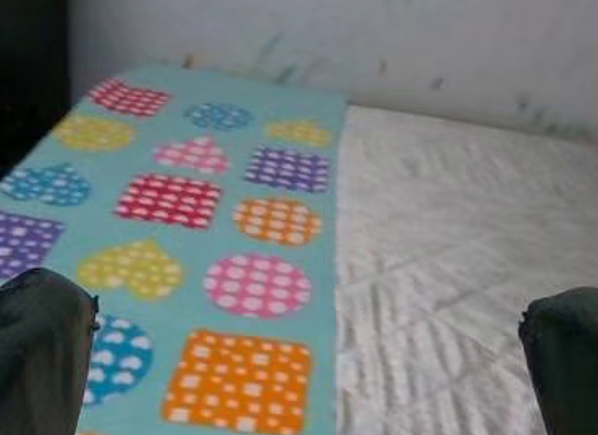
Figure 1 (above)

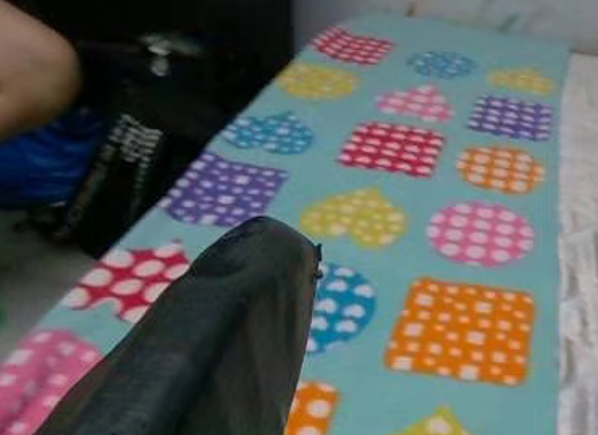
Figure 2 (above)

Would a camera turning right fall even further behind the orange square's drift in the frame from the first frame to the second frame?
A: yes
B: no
B
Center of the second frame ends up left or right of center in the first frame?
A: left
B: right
A
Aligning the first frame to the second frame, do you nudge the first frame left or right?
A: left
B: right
B
